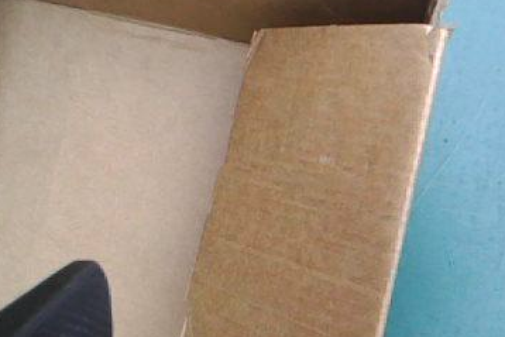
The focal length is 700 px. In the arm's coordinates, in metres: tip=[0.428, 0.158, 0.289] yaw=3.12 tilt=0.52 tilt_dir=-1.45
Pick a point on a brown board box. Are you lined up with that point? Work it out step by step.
Brown board box: pixel (178, 99)
Going straight down, the gripper lands at: (363, 268)
Offset right in the image ~ -0.090 m
Offset up in the image ~ 0.077 m
Image right, in the arm's axes = (cos(yaw), sin(yaw)) = (cos(3.12), sin(3.12)) = (-1.000, 0.022)
Image up, in the arm's axes = (-sin(yaw), cos(yaw)) = (-0.022, -1.000)
Move = offset right * image right + offset up * image up = -0.090 * (-1.000, 0.022) + 0.077 * (-0.022, -1.000) = (0.088, -0.079) m
Goal = tip + move = (0.428, 0.158) + (0.088, -0.079) = (0.516, 0.079) m
Distance to move = sqrt(0.088**2 + (-0.079)**2) = 0.118 m
Lined up (within 0.02 m)? 0.118 >= 0.02, so no
